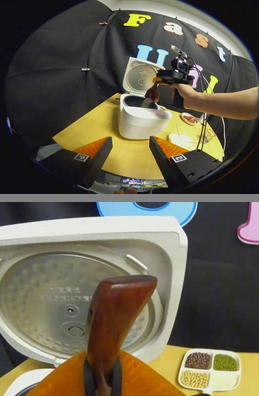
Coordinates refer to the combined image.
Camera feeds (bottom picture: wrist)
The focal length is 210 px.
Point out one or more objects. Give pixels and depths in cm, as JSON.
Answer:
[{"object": "wooden spoon", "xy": [112, 321], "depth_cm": 10.0}]

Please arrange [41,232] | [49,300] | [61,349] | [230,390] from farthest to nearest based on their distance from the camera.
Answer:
1. [230,390]
2. [61,349]
3. [49,300]
4. [41,232]

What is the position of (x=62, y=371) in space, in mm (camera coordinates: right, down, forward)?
(-39, 53, 113)

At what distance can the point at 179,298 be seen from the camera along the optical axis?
18.3 cm

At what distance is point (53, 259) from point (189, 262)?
439 mm

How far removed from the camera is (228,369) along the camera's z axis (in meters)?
0.444

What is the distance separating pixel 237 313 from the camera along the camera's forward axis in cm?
55.3

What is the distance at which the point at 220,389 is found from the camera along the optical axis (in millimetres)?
388

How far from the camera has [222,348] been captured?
0.631 metres

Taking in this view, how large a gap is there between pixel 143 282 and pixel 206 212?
459 mm

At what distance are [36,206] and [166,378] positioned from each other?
63.1 centimetres

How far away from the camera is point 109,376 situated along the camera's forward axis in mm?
115

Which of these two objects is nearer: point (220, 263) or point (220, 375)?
point (220, 375)

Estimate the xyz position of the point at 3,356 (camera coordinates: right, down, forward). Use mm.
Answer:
(-558, 337, 766)

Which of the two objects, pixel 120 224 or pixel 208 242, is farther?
pixel 208 242

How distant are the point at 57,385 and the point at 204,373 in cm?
44.7

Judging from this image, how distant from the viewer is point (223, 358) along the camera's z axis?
1.594 feet

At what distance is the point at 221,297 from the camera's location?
21.48 inches
